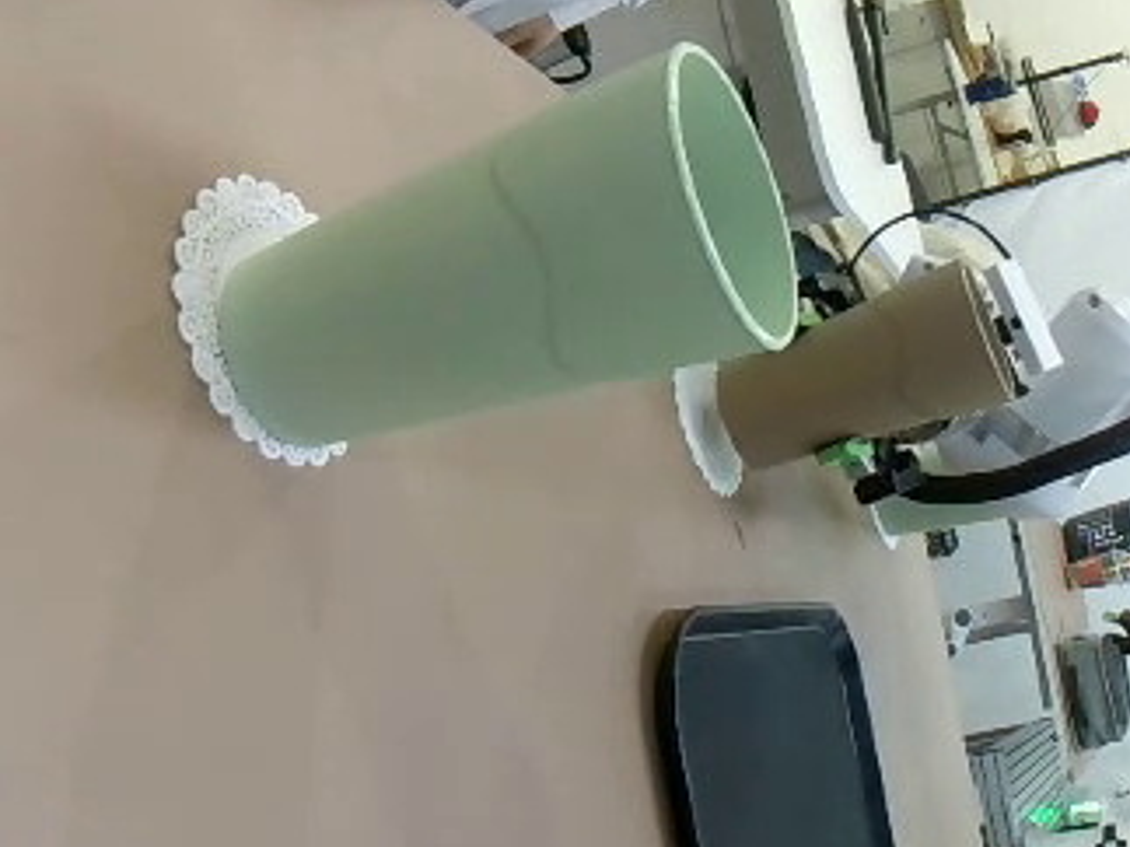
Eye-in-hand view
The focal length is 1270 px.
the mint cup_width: 6.9 centimeters
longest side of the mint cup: 17.1 centimeters
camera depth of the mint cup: 30.6 centimeters
